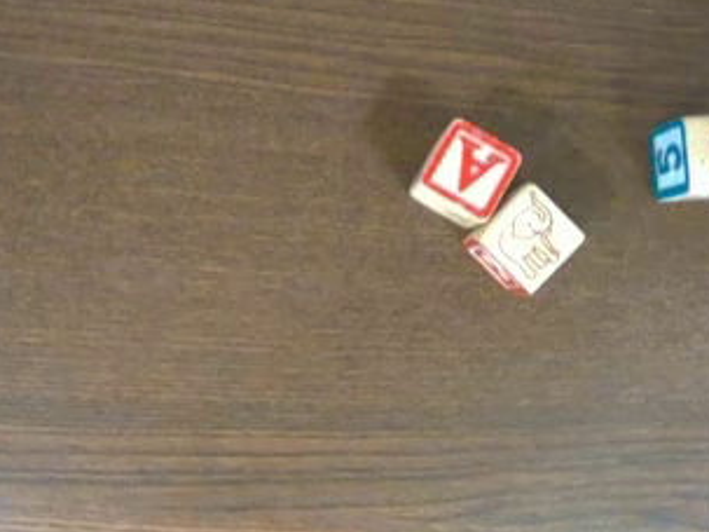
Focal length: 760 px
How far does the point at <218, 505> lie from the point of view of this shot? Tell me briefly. Estimated at 0.303 metres.
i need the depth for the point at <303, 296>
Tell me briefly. Approximately 0.310 metres.
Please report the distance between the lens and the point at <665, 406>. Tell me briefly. 0.317 metres from the camera.
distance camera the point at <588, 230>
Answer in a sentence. The depth is 0.319 metres.
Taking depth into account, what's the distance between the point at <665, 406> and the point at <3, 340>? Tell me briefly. Close to 0.271 metres.
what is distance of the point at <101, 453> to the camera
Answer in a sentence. It's about 0.302 metres away.
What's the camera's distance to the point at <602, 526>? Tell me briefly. Estimated at 0.313 metres.
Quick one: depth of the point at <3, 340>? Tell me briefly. 0.302 metres from the camera.
